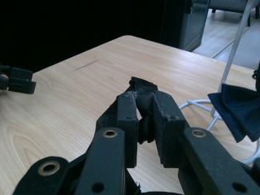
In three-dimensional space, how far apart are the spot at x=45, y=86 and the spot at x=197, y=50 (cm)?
about 193.9 cm
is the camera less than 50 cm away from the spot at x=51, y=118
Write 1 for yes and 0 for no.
1
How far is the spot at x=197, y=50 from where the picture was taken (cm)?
about 200.7 cm
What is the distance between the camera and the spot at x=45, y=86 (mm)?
about 399 mm
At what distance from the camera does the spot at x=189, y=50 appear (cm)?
about 181.7 cm
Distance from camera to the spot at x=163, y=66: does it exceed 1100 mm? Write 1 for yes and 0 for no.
0
